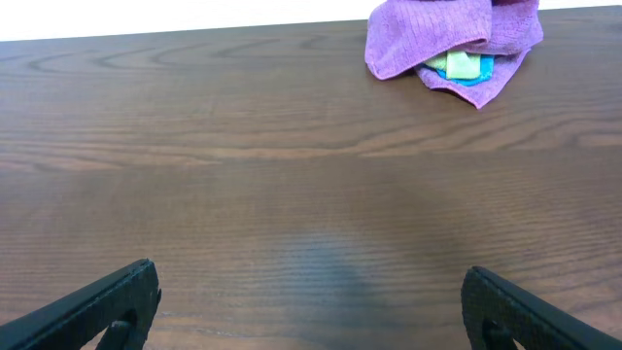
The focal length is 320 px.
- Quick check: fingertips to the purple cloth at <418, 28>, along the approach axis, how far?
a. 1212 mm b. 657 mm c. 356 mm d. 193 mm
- c.
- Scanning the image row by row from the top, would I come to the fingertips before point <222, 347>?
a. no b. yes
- b.
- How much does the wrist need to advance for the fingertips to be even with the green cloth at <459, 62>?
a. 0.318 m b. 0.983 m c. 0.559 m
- a.
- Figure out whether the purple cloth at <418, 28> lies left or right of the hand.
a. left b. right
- b.
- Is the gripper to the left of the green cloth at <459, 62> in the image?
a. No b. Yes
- b.
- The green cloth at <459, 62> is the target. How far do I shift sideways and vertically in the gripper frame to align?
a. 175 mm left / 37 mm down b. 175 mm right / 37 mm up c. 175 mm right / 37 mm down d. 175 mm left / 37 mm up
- b.
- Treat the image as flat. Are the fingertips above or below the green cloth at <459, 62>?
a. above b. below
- b.
